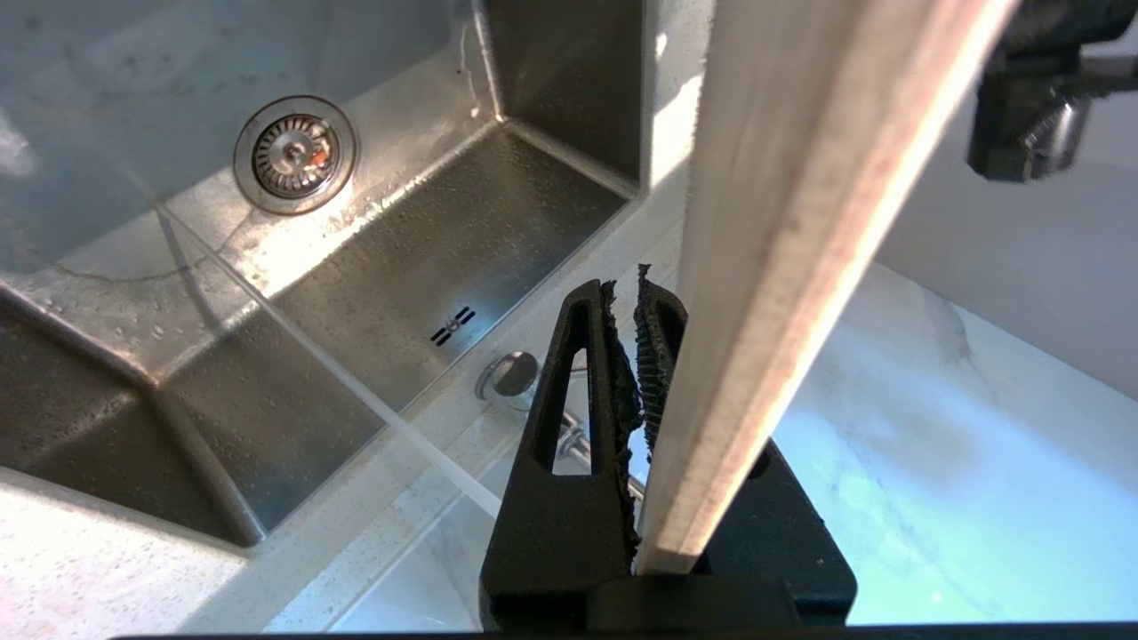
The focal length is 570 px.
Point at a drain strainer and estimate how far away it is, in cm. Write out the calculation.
Pixel: (294, 156)
Opposite edges: (235, 155), (354, 155)
Span in the image = 354 − 235 = 119 px
Actual span ≈ 11.1 cm
Depth = focal length × actual span ÷ span in the image = 570 × 11.1 ÷ 119 = 53.2 cm
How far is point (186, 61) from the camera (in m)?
0.417
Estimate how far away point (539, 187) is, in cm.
64.9
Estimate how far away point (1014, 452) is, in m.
0.564
